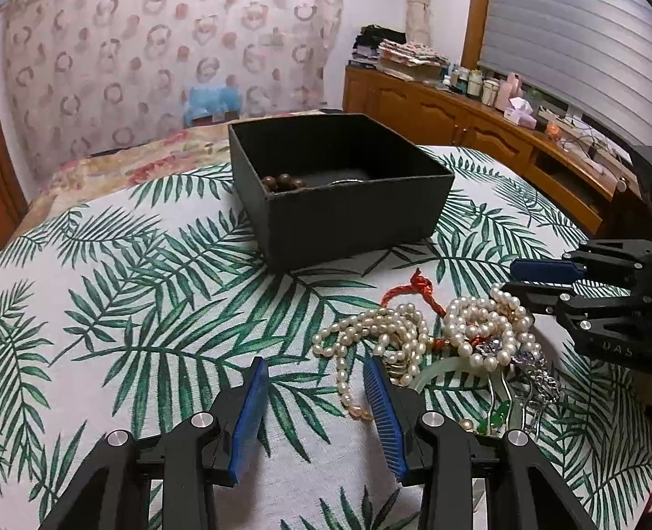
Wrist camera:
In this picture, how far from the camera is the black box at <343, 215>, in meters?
0.162 m
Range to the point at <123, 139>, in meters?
1.464 m
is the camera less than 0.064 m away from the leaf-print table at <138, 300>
no
